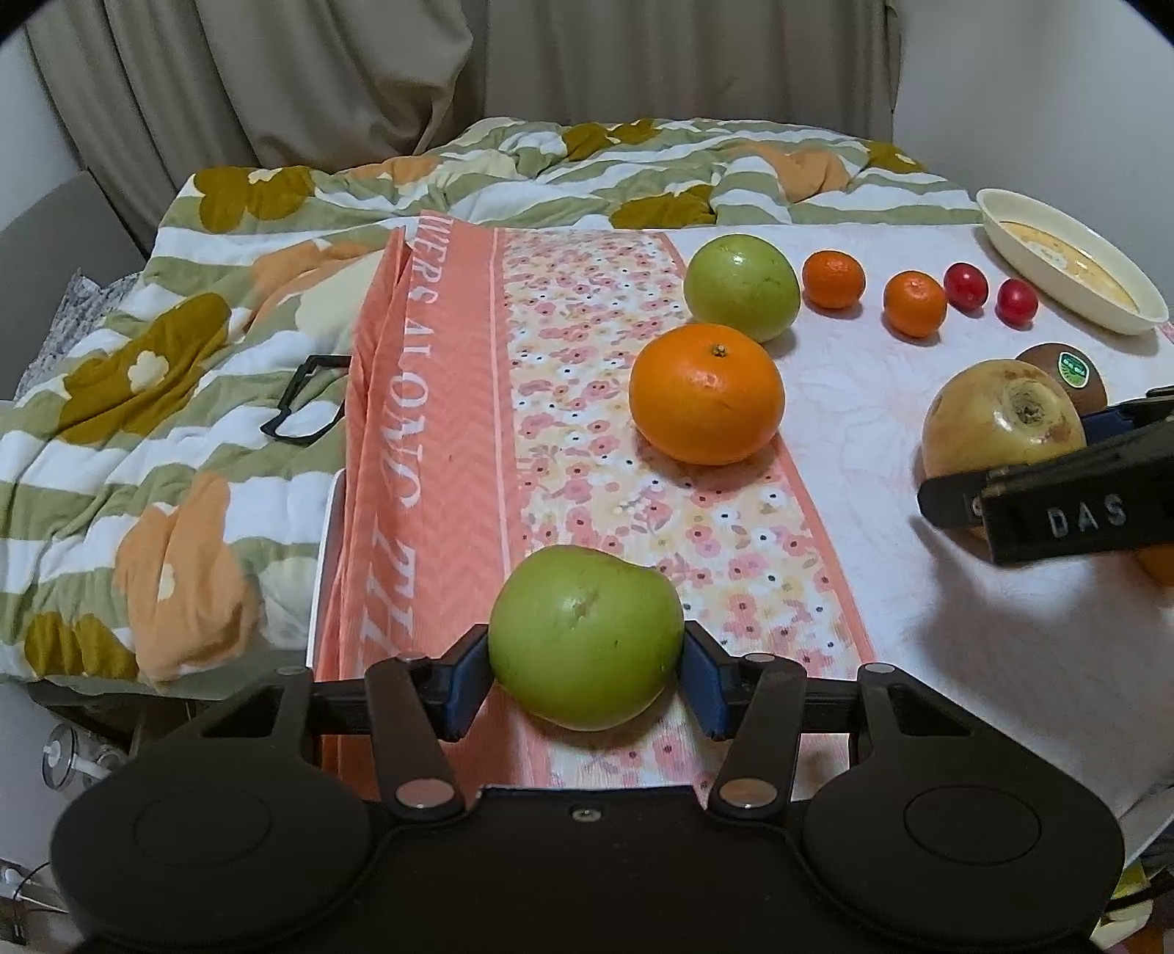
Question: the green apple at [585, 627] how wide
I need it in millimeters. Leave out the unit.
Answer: 47

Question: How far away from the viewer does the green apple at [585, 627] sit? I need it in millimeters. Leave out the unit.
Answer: 121

